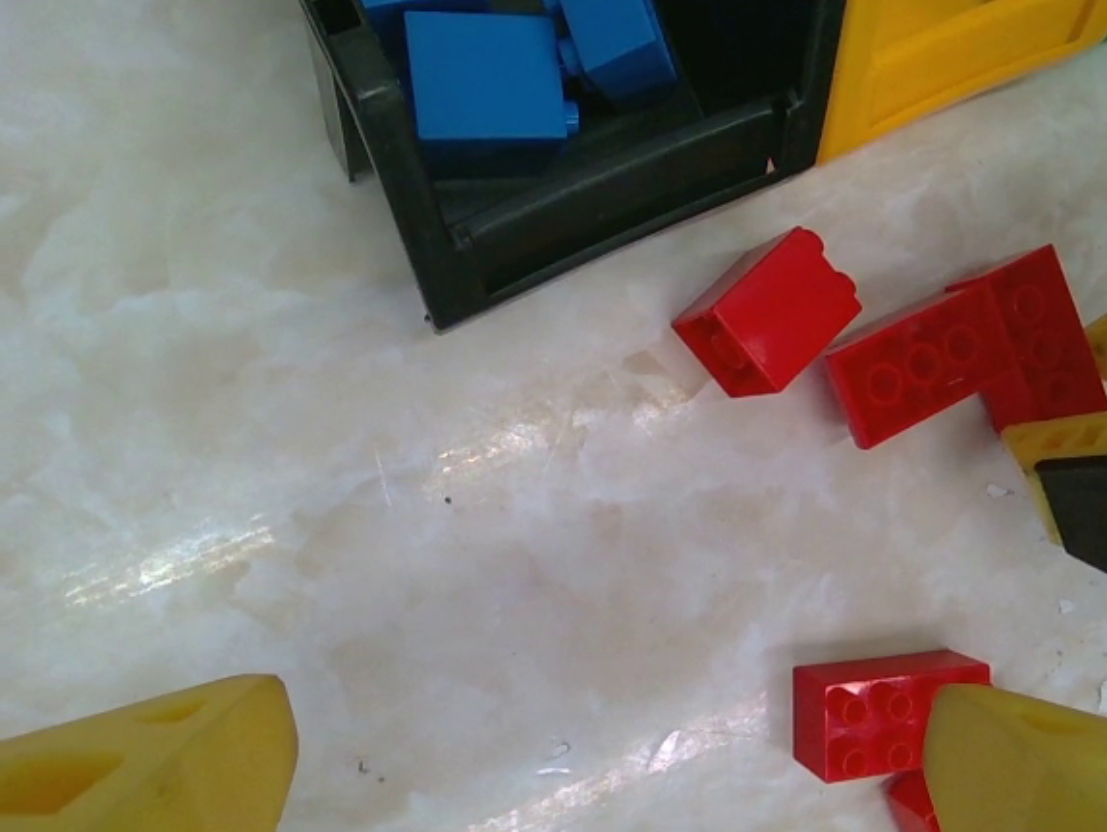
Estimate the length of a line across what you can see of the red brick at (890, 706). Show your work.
Physical size ≈ 3.6 cm
Edges: (885, 656), (898, 773)
Apparent size = √((898 - 885)² + (773 - 656)²) = 118 px
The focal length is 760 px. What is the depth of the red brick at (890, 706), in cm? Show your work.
Depth = focal length · physical size / apparent size = 760 · 3.6 / 118 = 23.2 cm
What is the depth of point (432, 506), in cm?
22.1
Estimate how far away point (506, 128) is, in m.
0.19
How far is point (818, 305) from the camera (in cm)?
22.0
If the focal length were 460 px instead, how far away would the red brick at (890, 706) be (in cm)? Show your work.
Depth = focal length · physical size / apparent size = 460 · 3.6 / 118 = 14.0 cm
